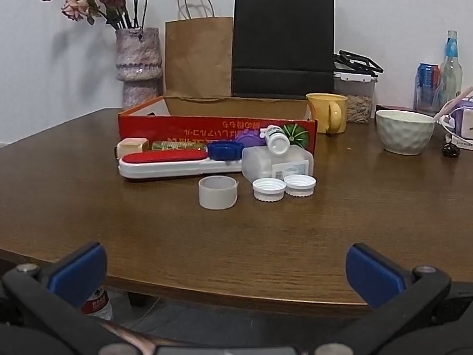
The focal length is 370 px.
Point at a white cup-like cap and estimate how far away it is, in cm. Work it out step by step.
Pixel: (218, 192)
Endpoints: (198, 193), (237, 193)
Size in the image = 237 - 198 = 39 px
True size ≈ 4.6 cm
Depth = focal length × true size / size in the image = 370 × 4.6 / 39 = 43.6 cm
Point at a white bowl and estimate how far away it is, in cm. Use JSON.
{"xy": [405, 131], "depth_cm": 60.3}
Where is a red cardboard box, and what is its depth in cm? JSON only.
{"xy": [216, 126], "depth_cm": 58.5}
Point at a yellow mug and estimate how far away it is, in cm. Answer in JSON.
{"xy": [328, 110], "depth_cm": 75.8}
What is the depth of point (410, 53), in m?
0.90
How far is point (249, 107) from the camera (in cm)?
79.7
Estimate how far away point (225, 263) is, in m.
0.32
